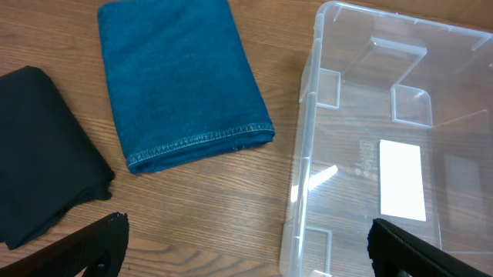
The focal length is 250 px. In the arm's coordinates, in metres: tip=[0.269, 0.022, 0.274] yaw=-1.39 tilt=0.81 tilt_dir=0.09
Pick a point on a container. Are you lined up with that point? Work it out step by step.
Container: pixel (393, 164)
Where the gripper would land, going straight down: (226, 229)
Error right in the image ≈ 0.270 m
Error up in the image ≈ 0.105 m
Image right, in the arm's axes = (cos(yaw), sin(yaw)) = (cos(-1.39), sin(-1.39)) = (0.180, -0.984)
Image up, in the arm's axes = (-sin(yaw), cos(yaw)) = (0.984, 0.180)
Move = error right * image right + error up * image up = 0.270 * (0.180, -0.984) + 0.105 * (0.984, 0.180) = (0.152, -0.247) m
Target = tip + move = (0.269, 0.022) + (0.152, -0.247) = (0.421, -0.225) m
Length of the move = sqrt(0.152^2 + (-0.247)^2) = 0.290 m
Lined up (within 0.02 m)? 0.290 >= 0.02, so no
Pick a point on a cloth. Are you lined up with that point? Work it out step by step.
Cloth: pixel (190, 115)
Where the gripper would land, going straight down: (226, 229)
Error right in the image ≈ -0.058 m
Error up in the image ≈ 0.150 m
Image right, in the arm's axes = (cos(yaw), sin(yaw)) = (cos(-1.39), sin(-1.39)) = (0.180, -0.984)
Image up, in the arm's axes = (-sin(yaw), cos(yaw)) = (0.984, 0.180)
Move = error right * image right + error up * image up = -0.058 * (0.180, -0.984) + 0.150 * (0.984, 0.180) = (0.137, 0.084) m
Target = tip + move = (0.269, 0.022) + (0.137, 0.084) = (0.406, 0.106) m
Length of the move = sqrt(0.137^2 + 0.084^2) = 0.161 m
Lined up (within 0.02 m)? 0.161 >= 0.02, so no
